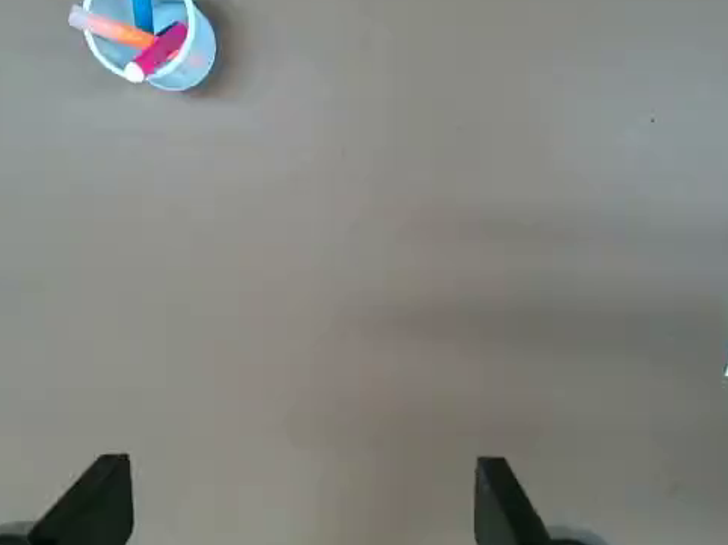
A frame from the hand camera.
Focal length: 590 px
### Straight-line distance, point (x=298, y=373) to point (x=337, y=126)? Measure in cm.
Close to 25.1 centimetres.

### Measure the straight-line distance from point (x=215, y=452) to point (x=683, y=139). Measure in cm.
Around 56.7 centimetres.

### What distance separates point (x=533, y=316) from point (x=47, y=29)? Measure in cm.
That's roughly 54.5 centimetres.

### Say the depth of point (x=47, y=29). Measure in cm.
53.2 centimetres, roughly.

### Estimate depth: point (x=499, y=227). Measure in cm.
That's 58.3 centimetres.

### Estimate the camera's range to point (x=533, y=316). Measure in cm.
Depth: 60.1 centimetres.

